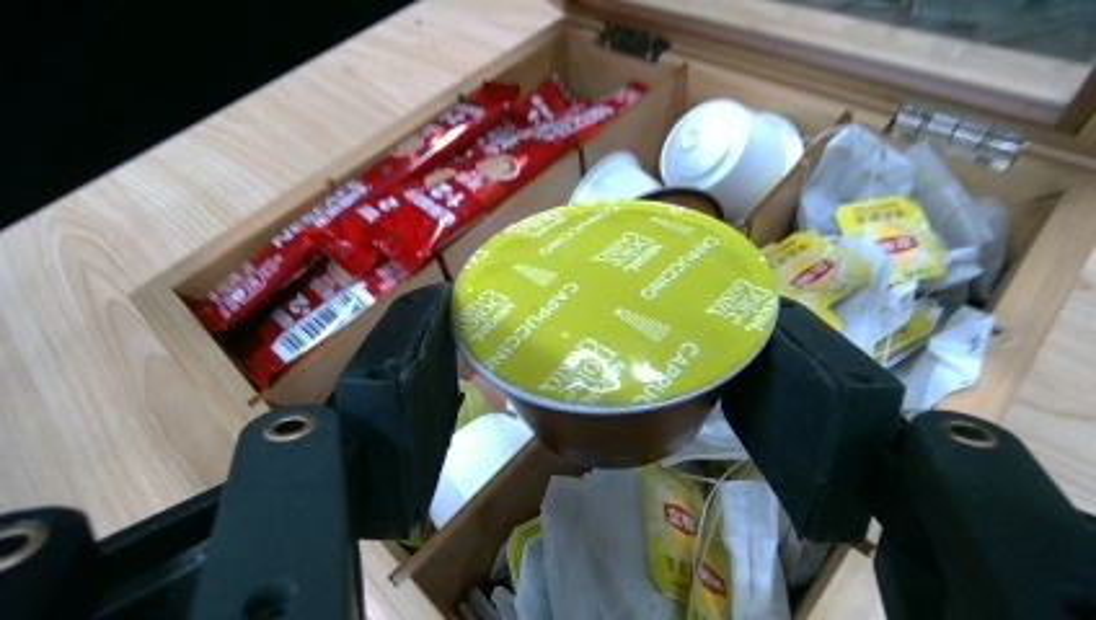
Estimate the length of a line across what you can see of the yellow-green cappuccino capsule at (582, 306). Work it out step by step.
Real size ~ 4.6 cm
Edge pixels: (453, 306), (776, 306)
Size in pixels = 776 - 453 = 323 px
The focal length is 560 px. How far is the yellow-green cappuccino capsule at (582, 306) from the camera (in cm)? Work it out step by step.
Distance from the camera = focal length * real size / size in pixels = 560 * 4.6 / 323 = 8.0 cm
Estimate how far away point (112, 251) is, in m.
0.328
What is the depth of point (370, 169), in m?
0.217
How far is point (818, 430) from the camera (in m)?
0.068
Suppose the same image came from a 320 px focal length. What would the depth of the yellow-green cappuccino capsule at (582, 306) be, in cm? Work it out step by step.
Distance from the camera = focal length * real size / size in pixels = 320 * 4.6 / 323 = 4.6 cm
